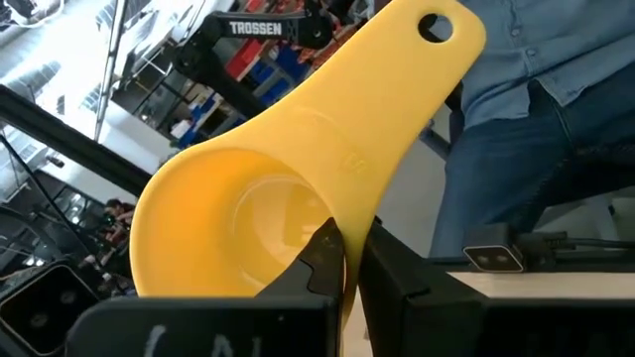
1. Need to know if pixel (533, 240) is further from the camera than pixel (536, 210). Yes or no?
No.
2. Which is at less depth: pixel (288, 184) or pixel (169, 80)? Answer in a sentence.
Pixel (288, 184) is closer to the camera.
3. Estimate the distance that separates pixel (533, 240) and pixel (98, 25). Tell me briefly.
About 170.4 in, straight-line.
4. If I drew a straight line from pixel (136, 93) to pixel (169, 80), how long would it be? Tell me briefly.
Straight line: 18.2 in.
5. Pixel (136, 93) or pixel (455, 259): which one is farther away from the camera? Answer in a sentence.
The more distant is pixel (136, 93).
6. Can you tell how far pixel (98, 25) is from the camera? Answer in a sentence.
That's 132.1 in.
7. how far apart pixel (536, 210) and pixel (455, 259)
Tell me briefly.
Around 14.4 in.
